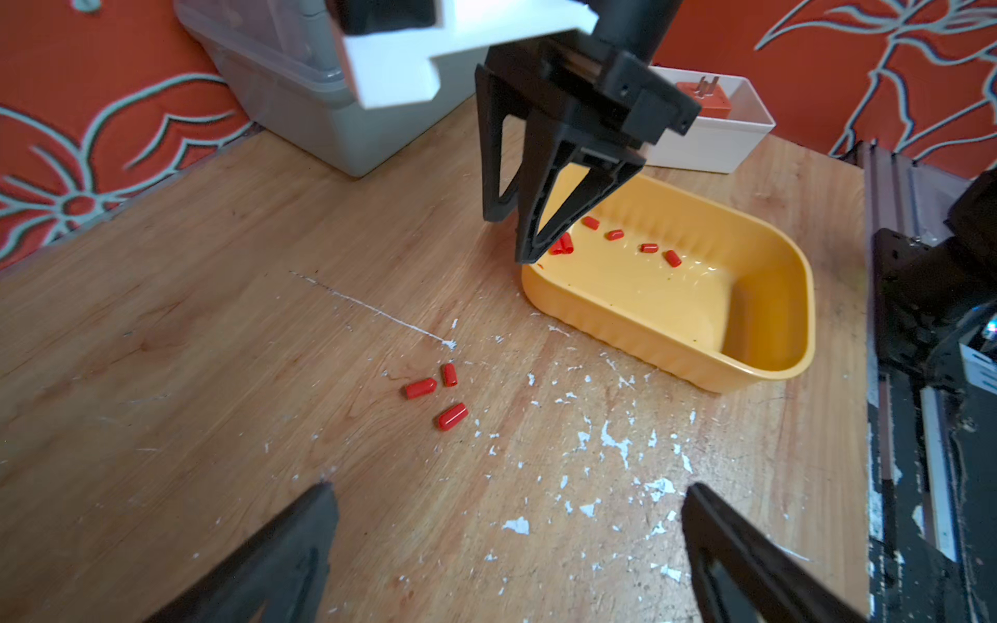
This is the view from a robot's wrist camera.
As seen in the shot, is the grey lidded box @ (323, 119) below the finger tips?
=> no
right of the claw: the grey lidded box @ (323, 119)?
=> no
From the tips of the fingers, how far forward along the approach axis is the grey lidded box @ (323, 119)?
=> 32.0 cm
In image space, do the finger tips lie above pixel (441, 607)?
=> yes
